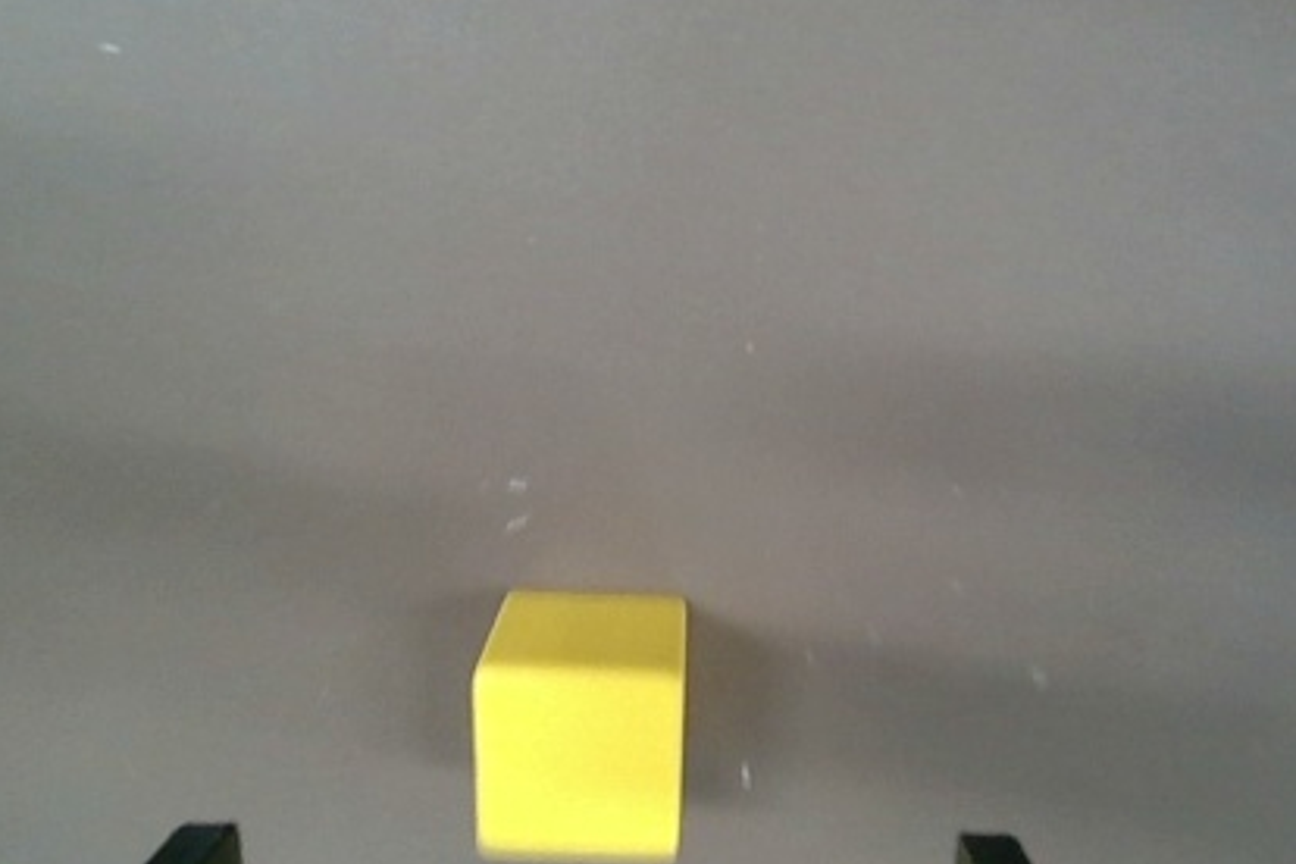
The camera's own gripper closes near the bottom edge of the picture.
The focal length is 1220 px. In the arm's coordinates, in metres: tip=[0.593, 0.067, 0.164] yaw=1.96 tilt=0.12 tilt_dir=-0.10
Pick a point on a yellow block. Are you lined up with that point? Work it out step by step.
Yellow block: pixel (583, 721)
Going straight down, the gripper lands at: (678, 510)
Error right in the image ≈ -0.020 m
Error up in the image ≈ -0.037 m
Image right, in the arm's axes = (cos(yaw), sin(yaw)) = (cos(1.96), sin(1.96)) = (-0.379, 0.925)
Image up, in the arm's axes = (-sin(yaw), cos(yaw)) = (-0.925, -0.379)
Move = error right × image right + error up × image up = -0.020 × (-0.379, 0.925) + (-0.037) × (-0.925, -0.379) = (0.042, -0.004) m
New position = tip + move = (0.593, 0.067) + (0.042, -0.004) = (0.635, 0.063) m
Distance to move = √(0.042² + (-0.004)²) = 0.042 m
Lined up (within 0.02 m)? 0.042 ≥ 0.02, so no
